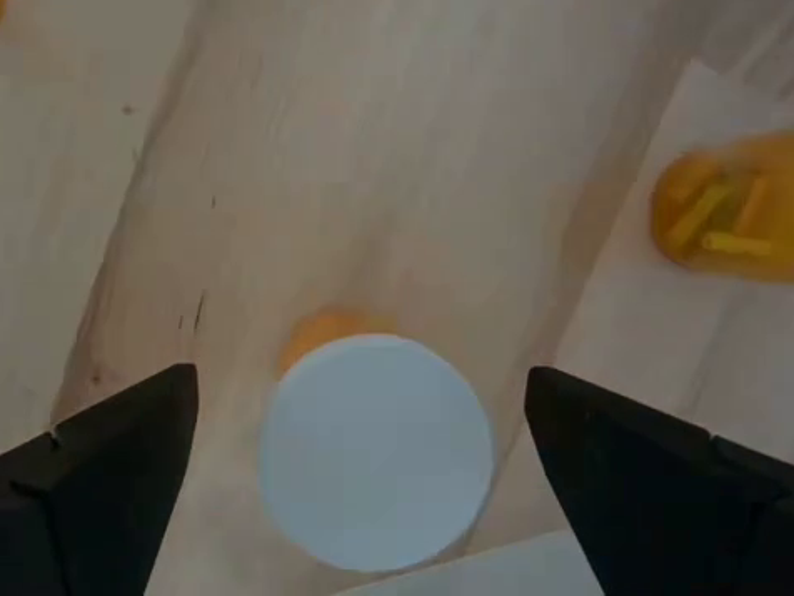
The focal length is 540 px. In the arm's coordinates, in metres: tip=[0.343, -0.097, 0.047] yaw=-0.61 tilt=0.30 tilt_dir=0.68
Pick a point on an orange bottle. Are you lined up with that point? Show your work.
Orange bottle: pixel (753, 196)
Where the gripper would land: (370, 395)
Offset right in the picture ≈ 0.098 m
Offset up in the picture ≈ 0.043 m
Picture right, in the arm's axes = (cos(yaw), sin(yaw)) = (cos(-0.61), sin(-0.61)) = (0.820, -0.573)
Picture up, in the arm's axes = (-sin(yaw), cos(yaw)) = (0.573, 0.820)
Move = offset right · picture right + offset up · picture up = 0.098 · (0.820, -0.573) + 0.043 · (0.573, 0.820) = (0.105, -0.021) m
New position = tip + move = (0.343, -0.097) + (0.105, -0.021) = (0.448, -0.118) m
Length of the move = √(0.105² + (-0.021)²) = 0.107 m
Lined up (within 0.02 m)? 0.107 ≥ 0.02, so no
